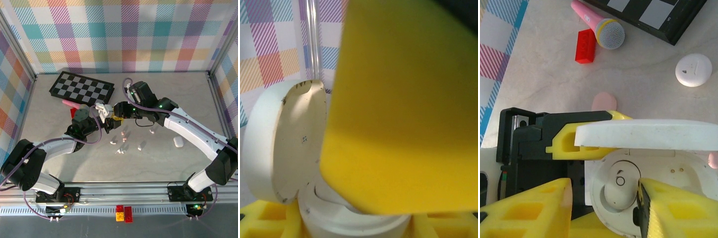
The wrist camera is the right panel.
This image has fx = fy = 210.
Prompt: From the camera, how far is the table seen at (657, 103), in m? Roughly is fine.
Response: 0.34 metres

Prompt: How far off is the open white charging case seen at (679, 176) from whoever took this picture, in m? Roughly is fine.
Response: 0.09 metres

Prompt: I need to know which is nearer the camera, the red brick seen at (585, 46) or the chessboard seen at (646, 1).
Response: The chessboard

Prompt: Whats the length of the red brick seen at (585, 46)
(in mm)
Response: 68 millimetres

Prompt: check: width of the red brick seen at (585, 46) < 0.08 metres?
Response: Yes

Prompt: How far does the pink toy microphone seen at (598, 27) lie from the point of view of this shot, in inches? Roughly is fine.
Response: 15 inches

